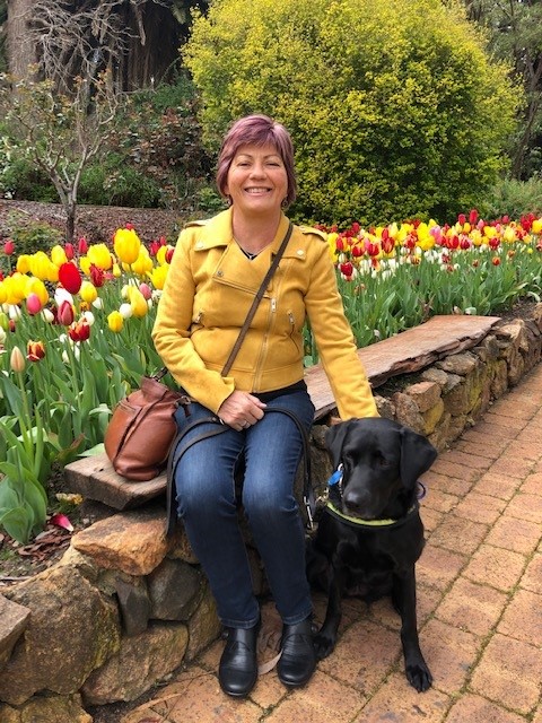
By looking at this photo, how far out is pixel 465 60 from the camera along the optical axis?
8789 millimetres

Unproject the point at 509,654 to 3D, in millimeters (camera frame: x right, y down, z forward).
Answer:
(828, 1016, 2252)

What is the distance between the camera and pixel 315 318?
2438 mm

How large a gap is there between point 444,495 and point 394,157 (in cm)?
653

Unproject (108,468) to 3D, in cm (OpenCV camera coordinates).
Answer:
(-55, 36, 220)

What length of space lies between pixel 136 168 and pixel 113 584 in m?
10.3

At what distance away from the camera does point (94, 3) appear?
16.6 meters

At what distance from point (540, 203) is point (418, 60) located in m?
5.44

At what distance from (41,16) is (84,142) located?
27.1 feet

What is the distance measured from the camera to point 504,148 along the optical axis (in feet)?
58.2

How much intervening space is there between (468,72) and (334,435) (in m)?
8.25

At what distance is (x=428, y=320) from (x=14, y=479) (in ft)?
11.3

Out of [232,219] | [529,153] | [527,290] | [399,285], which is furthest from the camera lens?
[529,153]

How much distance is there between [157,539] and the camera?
204 centimetres

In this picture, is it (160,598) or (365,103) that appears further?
(365,103)

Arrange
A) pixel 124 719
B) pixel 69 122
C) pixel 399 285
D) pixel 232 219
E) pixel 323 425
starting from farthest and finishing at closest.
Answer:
pixel 69 122 > pixel 399 285 > pixel 323 425 > pixel 232 219 > pixel 124 719

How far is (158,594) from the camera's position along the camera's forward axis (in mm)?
2115

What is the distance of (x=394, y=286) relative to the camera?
447 cm

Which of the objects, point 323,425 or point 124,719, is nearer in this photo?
point 124,719

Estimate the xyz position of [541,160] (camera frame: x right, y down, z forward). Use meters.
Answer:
(7.93, -5.88, 19.05)

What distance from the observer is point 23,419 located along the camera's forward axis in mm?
2338

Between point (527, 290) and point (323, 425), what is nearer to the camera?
point (323, 425)

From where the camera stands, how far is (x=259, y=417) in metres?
2.22
